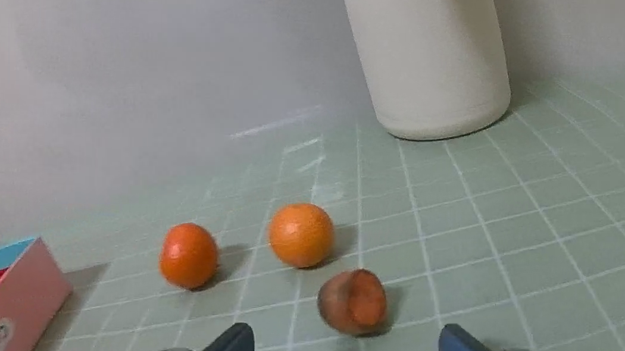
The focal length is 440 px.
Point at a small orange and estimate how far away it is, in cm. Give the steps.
Pixel: (190, 254)
Opposite edges: (179, 286), (199, 226)
Span in the image = √((199 - 179)² + (286 - 226)²) = 63 px
Physical span ≈ 4.0 cm
Depth = focal length × physical span / span in the image = 440 × 4.0 / 63 = 27.9 cm
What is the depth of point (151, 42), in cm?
44.3
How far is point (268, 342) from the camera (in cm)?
21.4
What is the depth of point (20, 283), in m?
0.264
